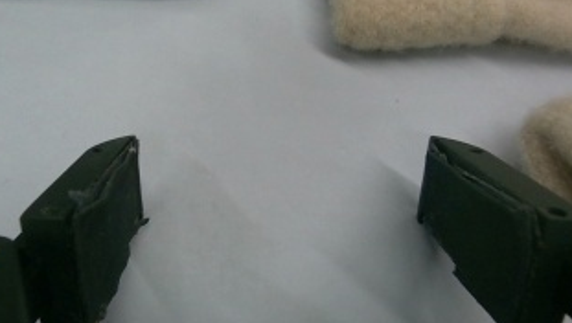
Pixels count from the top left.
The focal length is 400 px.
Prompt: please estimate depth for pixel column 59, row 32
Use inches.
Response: 5.1 in from the camera.

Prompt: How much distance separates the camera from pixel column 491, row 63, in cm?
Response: Its depth is about 13.7 cm.

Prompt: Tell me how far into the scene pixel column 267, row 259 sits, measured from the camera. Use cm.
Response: Roughly 10.2 cm from the viewpoint.

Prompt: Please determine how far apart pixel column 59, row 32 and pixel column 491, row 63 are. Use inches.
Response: They're about 5.8 in apart.

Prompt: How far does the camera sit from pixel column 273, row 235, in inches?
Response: Estimated at 4.1 in.

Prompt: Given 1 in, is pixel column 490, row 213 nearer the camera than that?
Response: no

